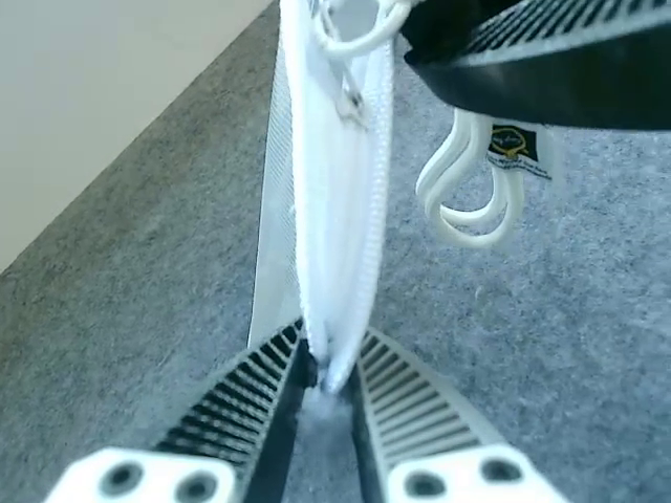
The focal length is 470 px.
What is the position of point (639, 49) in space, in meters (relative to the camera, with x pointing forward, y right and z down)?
(0.074, 0.048, -0.031)

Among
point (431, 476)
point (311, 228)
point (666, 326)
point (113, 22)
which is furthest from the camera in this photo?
point (113, 22)

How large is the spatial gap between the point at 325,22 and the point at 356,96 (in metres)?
0.018

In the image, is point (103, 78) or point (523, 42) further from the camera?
point (103, 78)

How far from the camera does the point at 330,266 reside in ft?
0.350

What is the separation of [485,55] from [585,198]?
21.3cm

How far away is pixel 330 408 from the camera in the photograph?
0.108 m

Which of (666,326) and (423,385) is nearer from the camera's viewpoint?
(423,385)

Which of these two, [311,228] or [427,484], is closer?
[427,484]

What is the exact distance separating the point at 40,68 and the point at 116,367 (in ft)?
0.928

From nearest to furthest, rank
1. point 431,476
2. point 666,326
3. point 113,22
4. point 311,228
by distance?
point 431,476, point 311,228, point 666,326, point 113,22

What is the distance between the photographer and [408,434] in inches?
3.38

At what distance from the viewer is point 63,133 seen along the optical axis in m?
0.466

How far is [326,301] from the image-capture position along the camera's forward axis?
0.108 metres

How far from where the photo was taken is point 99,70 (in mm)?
464

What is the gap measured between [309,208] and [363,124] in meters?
0.025

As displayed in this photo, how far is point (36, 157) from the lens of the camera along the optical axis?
45.9 centimetres

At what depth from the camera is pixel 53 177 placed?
18.69 inches

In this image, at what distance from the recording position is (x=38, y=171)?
464 mm

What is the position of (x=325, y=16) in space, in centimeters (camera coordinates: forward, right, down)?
(11.2, -0.1, -5.4)

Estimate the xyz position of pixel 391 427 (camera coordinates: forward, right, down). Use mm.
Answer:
(88, 11, 34)

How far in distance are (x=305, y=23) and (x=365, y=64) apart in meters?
0.017
